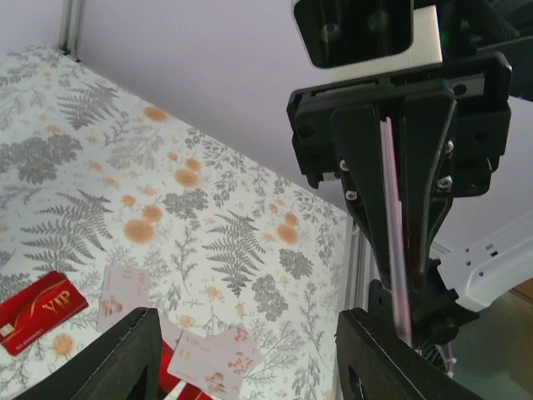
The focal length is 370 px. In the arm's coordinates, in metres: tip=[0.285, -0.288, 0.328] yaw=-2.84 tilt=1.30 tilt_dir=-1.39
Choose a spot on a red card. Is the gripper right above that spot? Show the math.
Red card: at (50, 301)
Spot straight below the gripper: below the picture
Gap right in the picture ≈ -0.099 m
Gap up in the picture ≈ 0.167 m
Picture right, in the arm's axes = (cos(yaw), sin(yaw)) = (cos(-2.84), sin(-2.84)) = (-0.955, -0.297)
Picture up, in the arm's axes = (-sin(yaw), cos(yaw)) = (0.297, -0.955)
Move = gap right × picture right + gap up × picture up = -0.099 × (-0.955, -0.297) + 0.167 × (0.297, -0.955) = (0.144, -0.130) m
Target = tip + move = (0.285, -0.288) + (0.144, -0.130) = (0.429, -0.418) m
Length of the move = √(0.144² + (-0.130)²) = 0.194 m
Lined up (within 0.02 m)? 0.194 ≥ 0.02, so no
